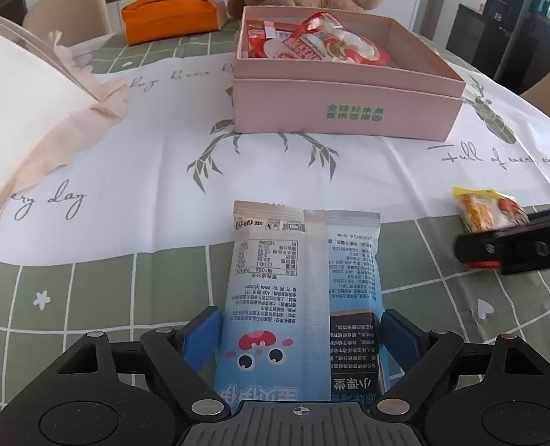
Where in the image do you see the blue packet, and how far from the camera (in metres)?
[303, 295], 0.149 metres

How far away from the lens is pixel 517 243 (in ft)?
0.397

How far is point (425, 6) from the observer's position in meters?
2.262

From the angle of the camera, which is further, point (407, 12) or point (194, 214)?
point (407, 12)

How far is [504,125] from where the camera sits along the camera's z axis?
0.302 meters

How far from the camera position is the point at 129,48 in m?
0.405

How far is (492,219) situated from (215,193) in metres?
0.194

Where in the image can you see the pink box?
(425,68)

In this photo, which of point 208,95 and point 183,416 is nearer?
point 183,416

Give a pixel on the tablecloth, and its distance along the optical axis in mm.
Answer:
(131, 164), 232 mm

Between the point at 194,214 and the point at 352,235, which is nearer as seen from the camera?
the point at 352,235

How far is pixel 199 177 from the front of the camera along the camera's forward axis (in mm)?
224

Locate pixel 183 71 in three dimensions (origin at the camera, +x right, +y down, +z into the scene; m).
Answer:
(-0.111, -0.181, 0.334)

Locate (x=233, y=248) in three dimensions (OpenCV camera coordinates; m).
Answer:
(-0.023, 0.014, 0.171)

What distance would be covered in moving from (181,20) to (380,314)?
475 mm

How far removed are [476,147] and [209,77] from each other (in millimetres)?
295

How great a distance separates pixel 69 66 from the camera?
0.330 m

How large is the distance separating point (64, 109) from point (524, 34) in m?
2.532

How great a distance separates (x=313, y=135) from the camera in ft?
0.836

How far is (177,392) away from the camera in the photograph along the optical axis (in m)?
0.063
